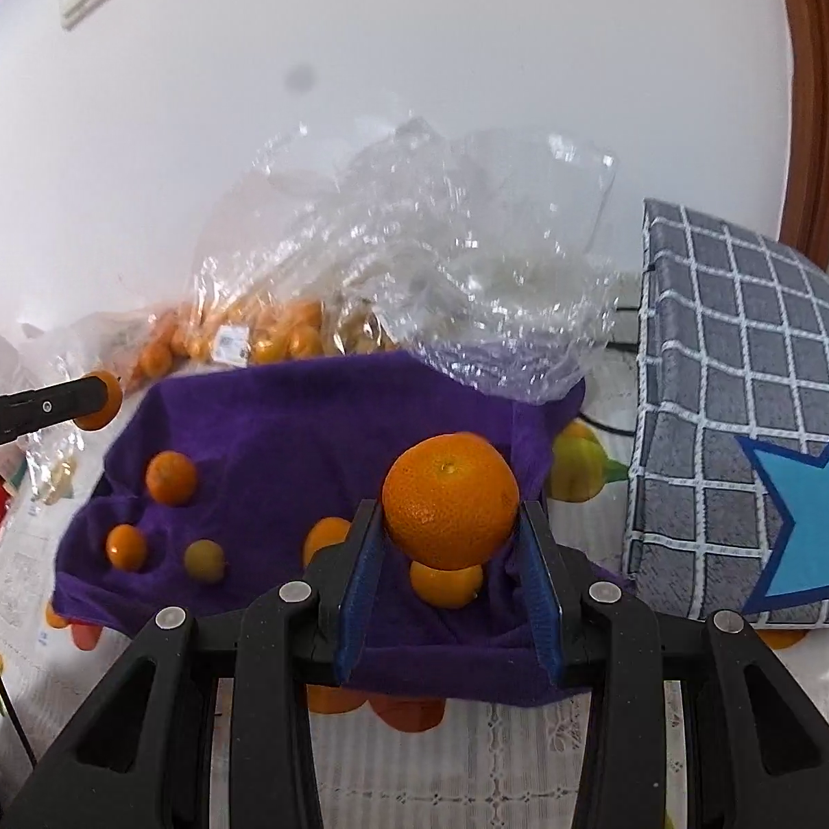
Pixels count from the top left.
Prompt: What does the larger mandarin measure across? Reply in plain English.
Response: It's about 0.037 m across.

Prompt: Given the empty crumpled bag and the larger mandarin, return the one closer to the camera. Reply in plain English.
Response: Should be the larger mandarin.

